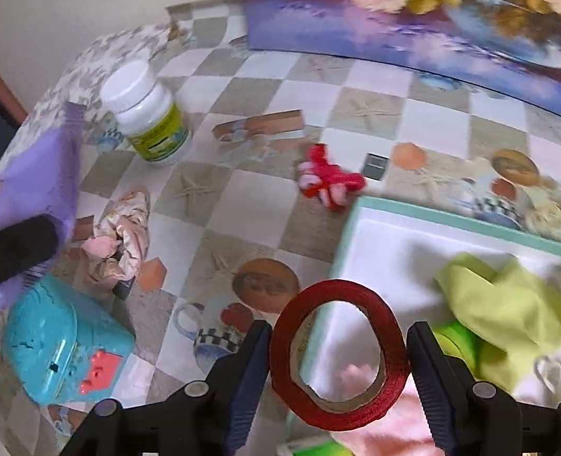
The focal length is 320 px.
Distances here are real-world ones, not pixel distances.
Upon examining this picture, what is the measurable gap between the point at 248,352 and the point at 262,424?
136 millimetres

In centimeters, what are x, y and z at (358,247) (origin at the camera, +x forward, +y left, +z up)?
(23.0, -5.6, -1.4)

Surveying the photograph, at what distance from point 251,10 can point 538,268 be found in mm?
405

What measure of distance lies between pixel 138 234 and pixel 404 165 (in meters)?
0.237

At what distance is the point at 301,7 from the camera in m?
0.302

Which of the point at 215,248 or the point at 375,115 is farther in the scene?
the point at 375,115

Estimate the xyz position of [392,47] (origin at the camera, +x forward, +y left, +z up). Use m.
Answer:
(0.295, -0.113, 0.199)

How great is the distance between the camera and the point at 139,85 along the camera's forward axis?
0.744ft

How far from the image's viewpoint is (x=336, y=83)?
0.312 metres

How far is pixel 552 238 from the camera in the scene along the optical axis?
0.197m

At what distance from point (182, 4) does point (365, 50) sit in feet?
0.982

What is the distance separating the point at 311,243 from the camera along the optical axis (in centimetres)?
24.3

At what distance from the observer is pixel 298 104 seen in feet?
1.014

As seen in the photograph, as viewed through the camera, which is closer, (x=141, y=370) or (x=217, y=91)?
(x=141, y=370)

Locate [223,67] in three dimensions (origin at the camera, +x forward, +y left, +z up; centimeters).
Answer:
(36.6, 7.8, 19.9)

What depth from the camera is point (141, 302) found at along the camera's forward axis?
0.254m

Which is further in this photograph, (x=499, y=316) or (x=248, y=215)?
(x=248, y=215)

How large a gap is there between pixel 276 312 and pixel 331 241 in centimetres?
6.7

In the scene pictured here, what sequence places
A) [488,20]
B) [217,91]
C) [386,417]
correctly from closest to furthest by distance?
[386,417] < [488,20] < [217,91]

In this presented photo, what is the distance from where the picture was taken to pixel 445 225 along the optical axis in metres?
0.206

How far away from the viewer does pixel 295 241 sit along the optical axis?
0.811ft

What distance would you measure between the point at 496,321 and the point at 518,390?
2.87 inches

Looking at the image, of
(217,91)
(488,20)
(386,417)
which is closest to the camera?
(386,417)
